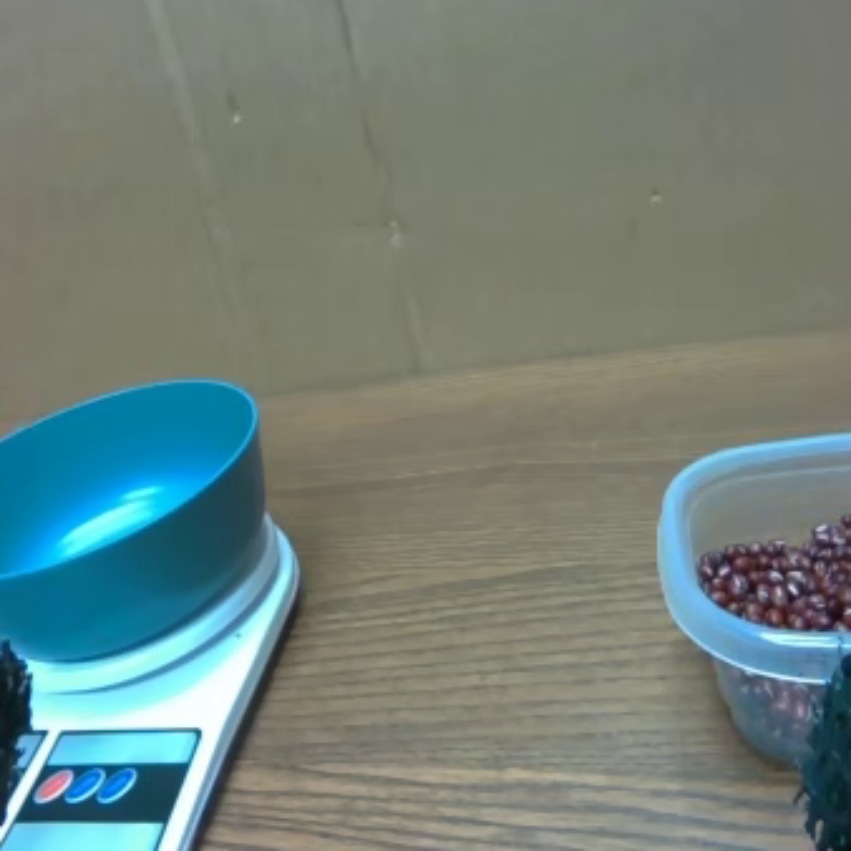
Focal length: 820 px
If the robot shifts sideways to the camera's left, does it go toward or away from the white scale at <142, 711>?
toward
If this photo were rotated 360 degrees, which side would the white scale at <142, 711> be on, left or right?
left
